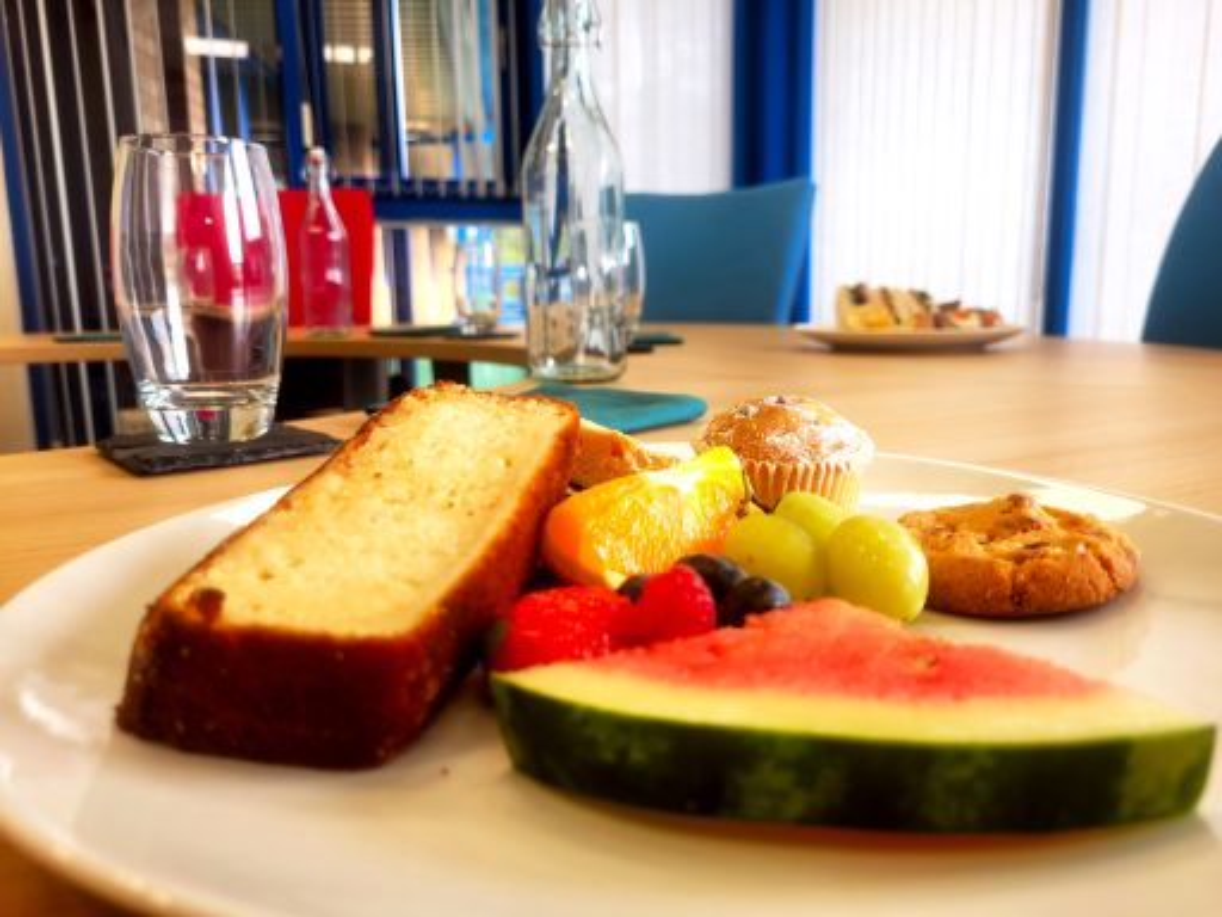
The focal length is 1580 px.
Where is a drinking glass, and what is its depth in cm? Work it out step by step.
Position in the image: (199, 282)
Edges: (184, 134), (215, 440)
Size in the image = sqrt((215 - 184)^2 + (440 - 134)^2) = 308 px
Actual size: about 11.1 cm
Distance from the camera = focal length * actual size / size in the image = 1580 * 11.1 / 308 = 56.9 cm
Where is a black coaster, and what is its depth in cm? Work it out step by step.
Position in the image: (211, 452)
Edges: (103, 454), (337, 442)
Size in the image = sqrt((337 - 103)^2 + (454 - 442)^2) = 234 px
Actual size: about 9.1 cm
Distance from the camera = focal length * actual size / size in the image = 1580 * 9.1 / 234 = 61.4 cm
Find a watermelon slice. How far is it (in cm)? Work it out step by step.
Position in the image: (850, 729)
Edges: (500, 708), (1208, 758)
Size in the image = sqrt((1208 - 500)^2 + (758 - 708)^2) = 710 px
Actual size: about 14.0 cm
Distance from the camera = focal length * actual size / size in the image = 1580 * 14.0 / 710 = 31.2 cm
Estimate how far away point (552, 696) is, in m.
0.32
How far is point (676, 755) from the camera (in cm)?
31.2
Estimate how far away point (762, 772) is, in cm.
30.7
